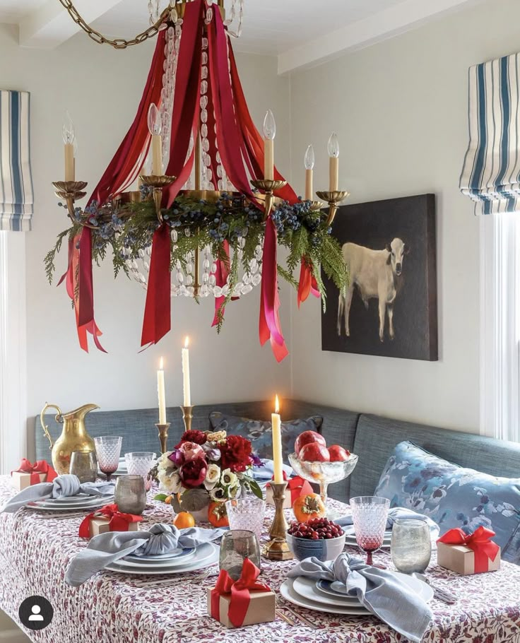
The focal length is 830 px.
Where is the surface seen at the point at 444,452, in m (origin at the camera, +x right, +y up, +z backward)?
(0.73, -0.52, -3.29)

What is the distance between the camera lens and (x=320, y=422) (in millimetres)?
4004

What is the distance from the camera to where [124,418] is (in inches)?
157

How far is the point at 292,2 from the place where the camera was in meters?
3.59

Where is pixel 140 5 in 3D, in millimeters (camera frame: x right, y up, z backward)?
(-520, 1382, -3648)

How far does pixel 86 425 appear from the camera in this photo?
3.88 metres

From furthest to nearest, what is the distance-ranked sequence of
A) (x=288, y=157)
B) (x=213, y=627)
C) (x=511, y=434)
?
(x=288, y=157) → (x=511, y=434) → (x=213, y=627)

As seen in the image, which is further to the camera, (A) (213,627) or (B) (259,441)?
(B) (259,441)

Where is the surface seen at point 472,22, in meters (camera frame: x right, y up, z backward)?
(0.84, 1.19, -3.31)

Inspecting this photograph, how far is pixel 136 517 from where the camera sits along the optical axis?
7.13ft

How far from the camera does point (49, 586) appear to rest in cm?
215

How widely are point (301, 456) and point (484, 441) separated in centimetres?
118

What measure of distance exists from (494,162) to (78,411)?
70.2 inches

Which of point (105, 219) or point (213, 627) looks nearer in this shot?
point (213, 627)

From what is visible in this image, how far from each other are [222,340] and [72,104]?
4.59 ft

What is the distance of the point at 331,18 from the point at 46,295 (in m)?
1.84

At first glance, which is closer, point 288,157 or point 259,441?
point 259,441

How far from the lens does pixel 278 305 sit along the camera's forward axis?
1982mm

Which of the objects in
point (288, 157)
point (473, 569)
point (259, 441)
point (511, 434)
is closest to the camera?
point (473, 569)

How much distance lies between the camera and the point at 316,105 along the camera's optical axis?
432 centimetres

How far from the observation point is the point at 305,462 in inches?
87.3

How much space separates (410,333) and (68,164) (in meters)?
1.94

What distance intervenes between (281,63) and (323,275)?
1168 mm
